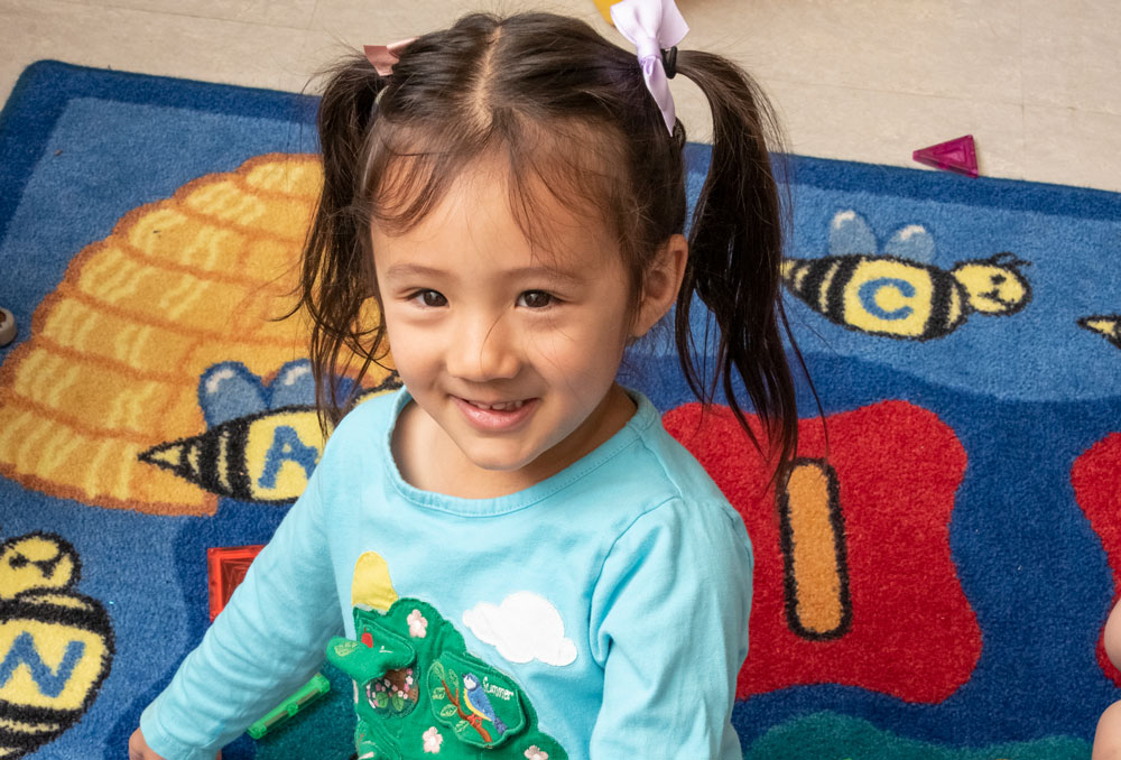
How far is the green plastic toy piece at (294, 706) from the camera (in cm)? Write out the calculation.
Edges: (252, 738), (327, 679)
Real size ≈ 8.4 cm
Apparent size = √((327 - 252)² + (738 - 679)²) = 95 px
Focal length ≈ 1150 px
Distance from the camera = focal length × real size / apparent size = 1150 × 8.4 / 95 = 101.7 cm
